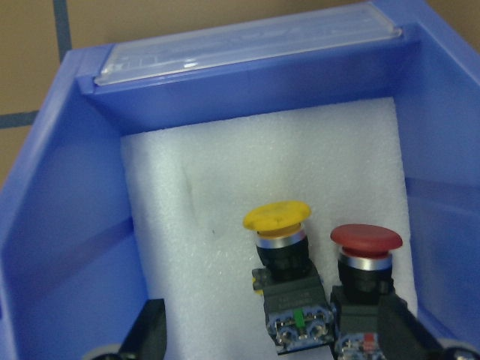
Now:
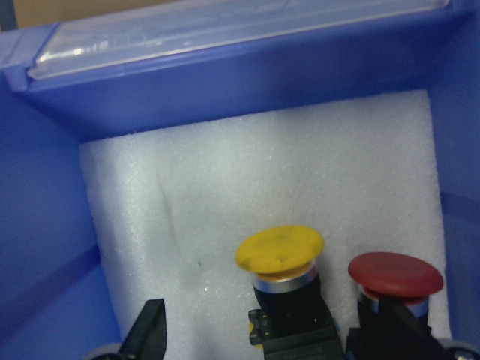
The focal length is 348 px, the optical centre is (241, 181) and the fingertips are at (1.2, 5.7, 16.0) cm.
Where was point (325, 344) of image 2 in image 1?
[311, 290]
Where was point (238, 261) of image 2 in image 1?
[244, 224]
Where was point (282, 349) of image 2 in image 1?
[278, 293]
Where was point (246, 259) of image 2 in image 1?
[251, 221]
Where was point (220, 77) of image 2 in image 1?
[234, 86]
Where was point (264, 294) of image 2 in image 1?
[265, 249]
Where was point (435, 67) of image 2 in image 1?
[398, 80]
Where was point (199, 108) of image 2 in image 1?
[217, 109]
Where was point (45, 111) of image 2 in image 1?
[101, 110]
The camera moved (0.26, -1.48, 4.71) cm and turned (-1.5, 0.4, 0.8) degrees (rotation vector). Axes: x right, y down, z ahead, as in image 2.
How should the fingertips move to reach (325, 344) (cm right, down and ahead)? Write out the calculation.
Same point in image 1: (311, 290)
Lens distortion: small
Without the rotation = (311, 290) rotated by (1.5, -0.4, -0.8) degrees = (309, 279)
Shift in y = 279 - 344 = -65 px
Pixels from centre = 279 - 181 = 98 px
Depth = (focal length * move down - pixels from centre * move ahead) / shift = (348 * (-1.48) - 98 * 4.71) / (-65) = (-515.04 - 461.58) / (-65) = -976.62 / (-65) = 15.0 cm
Right of the camera = (x - centre x) * depth / focal length = (325 - 241) * 15.0 / 348 = 3.6 cm
Down from the camera = (y - centre y) * depth / focal length = (344 - 181) * 15.0 / 348 = 7.0 cm
Offset = (right, down, depth) - fingertips = (3.6, 7.0, 15.0) - (1.2, 5.7, 16.0) = (2.4, 1.3, -1.0) cm
Is that point where the fingertips would close? maybe
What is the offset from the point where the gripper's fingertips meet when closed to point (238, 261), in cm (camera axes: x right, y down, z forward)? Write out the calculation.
Same point in image 1: (244, 224)
Lens distortion: small
Without the rotation = (244, 224) rotated by (1.5, -0.4, -0.8) degrees = (242, 215)
Shift in y = 215 - 261 = -46 px
Pixels from centre = 215 - 181 = 34 px
Depth = (focal length * move down - pixels from centre * move ahead) / shift = (348 * (-1.48) - 34 * 4.71) / (-46) = (-515.04 - 160.14) / (-46) = -675.18 / (-46) = 14.7 cm
Right of the camera = (x - centre x) * depth / focal length = (238 - 241) * 14.7 / 348 = -0.1 cm
Down from the camera = (y - centre y) * depth / focal length = (261 - 181) * 14.7 / 348 = 3.4 cm
Offset = (right, down, depth) - fingertips = (-0.1, 3.4, 14.7) - (1.2, 5.7, 16.0) = (-1.3, -2.3, -1.3) cm
Is that point where the fingertips would close? no
